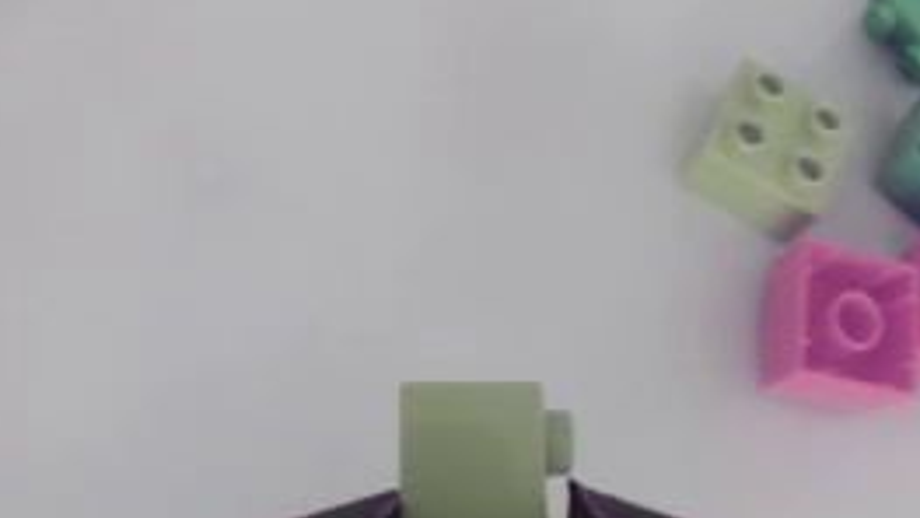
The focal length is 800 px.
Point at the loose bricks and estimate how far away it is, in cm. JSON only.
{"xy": [890, 316], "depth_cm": 16.8}
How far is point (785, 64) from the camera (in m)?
0.207
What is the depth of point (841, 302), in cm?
16.6
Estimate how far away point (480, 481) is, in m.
0.098
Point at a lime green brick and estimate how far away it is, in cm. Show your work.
Position in the image: (470, 498)
Edge pixels: (404, 500), (547, 500)
Size in the image = 547 − 404 = 143 px
Actual size ≈ 1.8 cm
Depth = focal length × actual size / size in the image = 800 × 1.8 / 143 = 10.1 cm
